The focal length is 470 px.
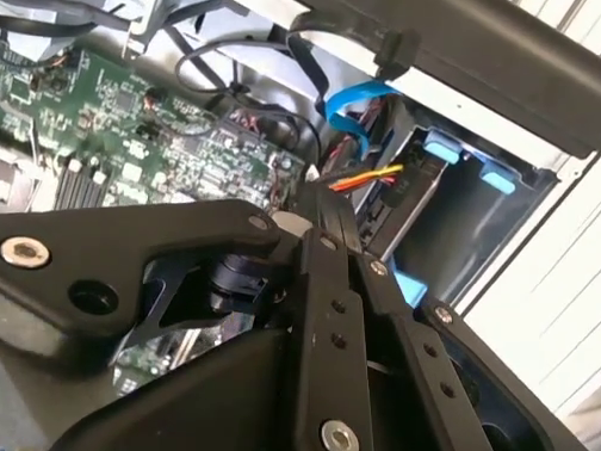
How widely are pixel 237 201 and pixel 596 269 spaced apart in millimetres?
424

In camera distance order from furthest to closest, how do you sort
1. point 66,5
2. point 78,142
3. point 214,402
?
1. point 78,142
2. point 66,5
3. point 214,402

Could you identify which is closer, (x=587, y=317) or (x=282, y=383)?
(x=282, y=383)

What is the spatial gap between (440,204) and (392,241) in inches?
3.23

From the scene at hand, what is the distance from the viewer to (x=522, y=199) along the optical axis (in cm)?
23.3

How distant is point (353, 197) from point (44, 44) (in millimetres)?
192

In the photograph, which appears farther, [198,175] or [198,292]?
[198,175]

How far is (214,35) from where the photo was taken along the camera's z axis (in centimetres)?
25.8

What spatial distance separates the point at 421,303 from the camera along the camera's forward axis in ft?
0.386

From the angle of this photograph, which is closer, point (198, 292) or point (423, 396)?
point (423, 396)

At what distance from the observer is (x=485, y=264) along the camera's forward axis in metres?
0.238

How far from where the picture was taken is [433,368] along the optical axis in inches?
3.36

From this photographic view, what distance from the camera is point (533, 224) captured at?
219 millimetres

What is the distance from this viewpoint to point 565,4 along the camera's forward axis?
1.086 feet

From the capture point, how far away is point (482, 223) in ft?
0.872

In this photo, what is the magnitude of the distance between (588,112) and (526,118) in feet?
0.083

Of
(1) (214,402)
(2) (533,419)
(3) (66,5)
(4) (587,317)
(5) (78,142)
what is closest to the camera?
(1) (214,402)

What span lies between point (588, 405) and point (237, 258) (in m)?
0.825

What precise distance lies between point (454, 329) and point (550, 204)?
0.134 meters

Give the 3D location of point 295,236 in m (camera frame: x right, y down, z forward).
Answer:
(-0.001, 0.003, 0.124)

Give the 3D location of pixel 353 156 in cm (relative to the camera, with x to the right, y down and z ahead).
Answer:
(3.3, -4.2, 28.9)

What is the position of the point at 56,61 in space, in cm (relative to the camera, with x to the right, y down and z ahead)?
(-17.9, -12.0, 34.6)

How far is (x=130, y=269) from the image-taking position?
0.078m
